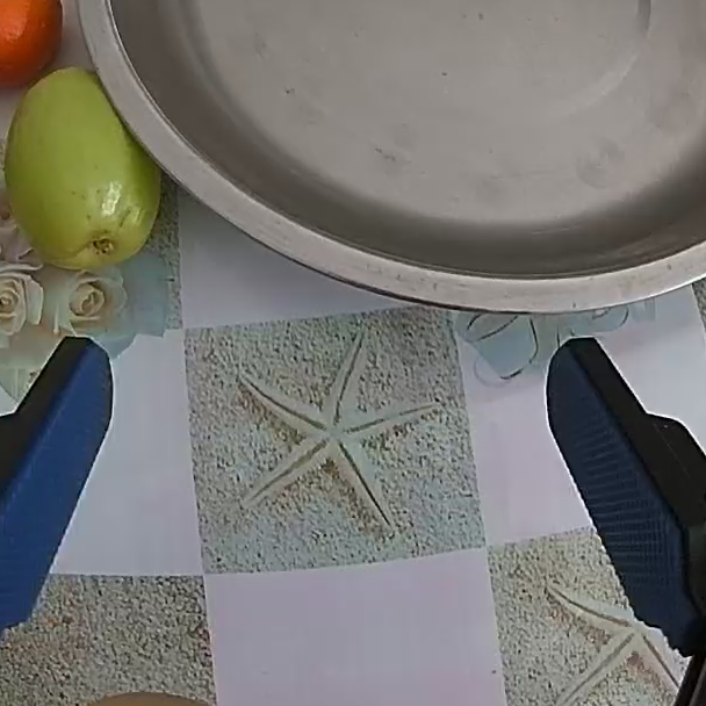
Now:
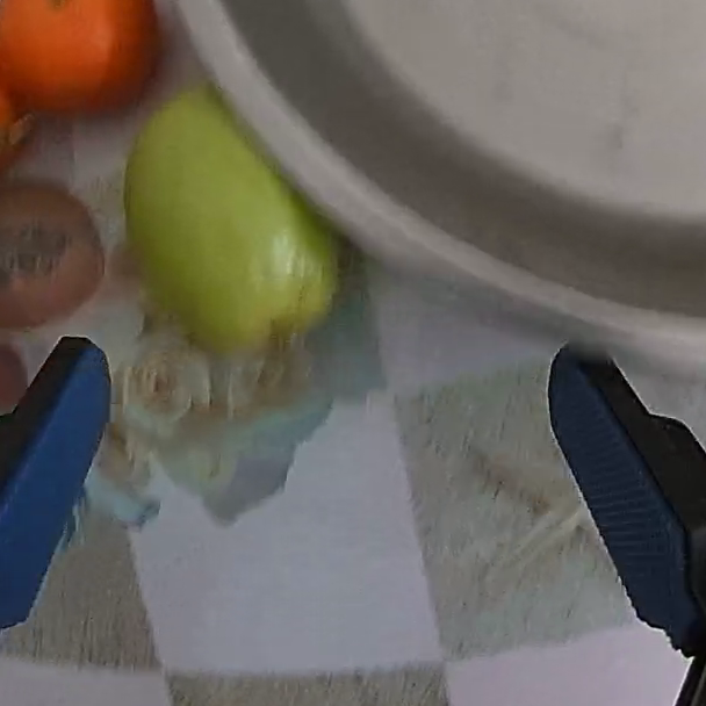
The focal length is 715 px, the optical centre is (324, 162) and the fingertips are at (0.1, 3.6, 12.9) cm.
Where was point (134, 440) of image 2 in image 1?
out of view
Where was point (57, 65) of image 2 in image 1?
out of view
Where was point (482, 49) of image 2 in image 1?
[300, 84]
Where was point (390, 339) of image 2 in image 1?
[188, 285]
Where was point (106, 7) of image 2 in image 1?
[27, 0]
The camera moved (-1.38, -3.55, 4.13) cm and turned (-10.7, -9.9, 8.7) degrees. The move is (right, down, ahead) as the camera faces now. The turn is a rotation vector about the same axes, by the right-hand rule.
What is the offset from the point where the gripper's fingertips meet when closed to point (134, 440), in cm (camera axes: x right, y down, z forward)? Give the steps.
Same point in image 1: out of view, so can't triangulate
Depth: about 15.0 cm
Right of the camera: about -4.3 cm
Down from the camera: about 6.3 cm
Offset = (right, down, depth) - fingertips = (-4.3, 6.3, 15.0) - (0.1, 3.6, 12.9) = (-4.4, 2.7, 2.1) cm
Would closing now pinch that exact spot? no
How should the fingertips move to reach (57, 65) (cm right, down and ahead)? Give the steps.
Same point in image 1: out of view, so can't triangulate
Depth: about 14.5 cm
Right of the camera: about -5.7 cm
Down from the camera: about -2.1 cm
Offset = (right, down, depth) - fingertips = (-5.7, -2.1, 14.5) - (0.1, 3.6, 12.9) = (-5.8, -5.7, 1.6) cm
Would closing now pinch that exact spot? no
